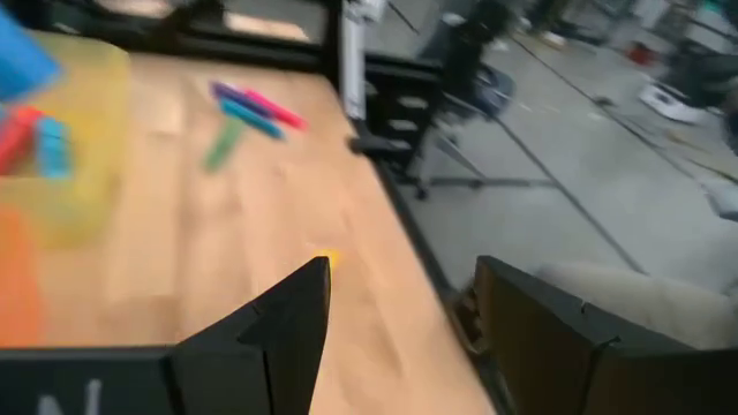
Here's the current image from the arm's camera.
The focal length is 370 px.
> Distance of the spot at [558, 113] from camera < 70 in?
no
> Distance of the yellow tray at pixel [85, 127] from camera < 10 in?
no
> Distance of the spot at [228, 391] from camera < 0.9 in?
no
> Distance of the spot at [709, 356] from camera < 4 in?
yes
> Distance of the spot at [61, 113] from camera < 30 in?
yes
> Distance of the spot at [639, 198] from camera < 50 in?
no
